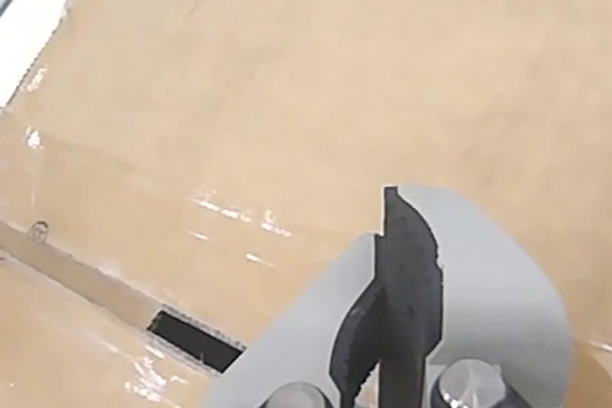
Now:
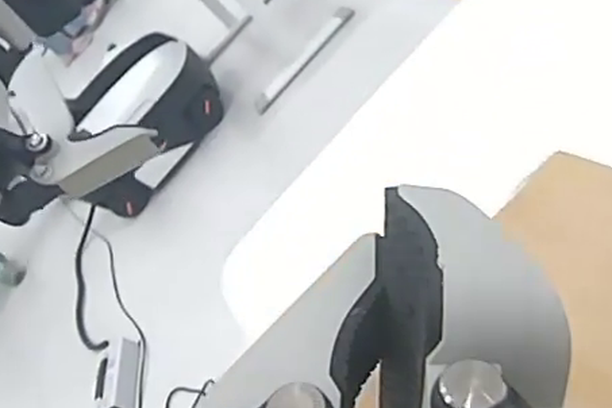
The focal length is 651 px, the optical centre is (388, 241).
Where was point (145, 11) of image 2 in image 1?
out of view
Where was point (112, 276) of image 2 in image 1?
out of view
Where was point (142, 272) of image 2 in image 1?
out of view
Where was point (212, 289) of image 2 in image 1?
out of view
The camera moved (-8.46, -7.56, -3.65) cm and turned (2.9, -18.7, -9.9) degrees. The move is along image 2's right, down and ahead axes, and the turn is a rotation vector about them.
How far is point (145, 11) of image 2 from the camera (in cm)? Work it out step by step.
Match in image 1: out of view, so can't triangulate
Depth ≈ 352.2 cm
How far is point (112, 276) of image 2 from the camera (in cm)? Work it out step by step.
Match in image 1: out of view, so can't triangulate
Depth ≈ 221.3 cm
